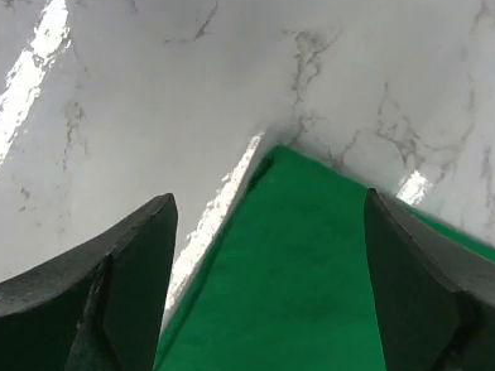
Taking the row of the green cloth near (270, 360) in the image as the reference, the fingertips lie above it.
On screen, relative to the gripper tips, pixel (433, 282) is lower.
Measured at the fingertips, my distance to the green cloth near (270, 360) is 11.5 cm.
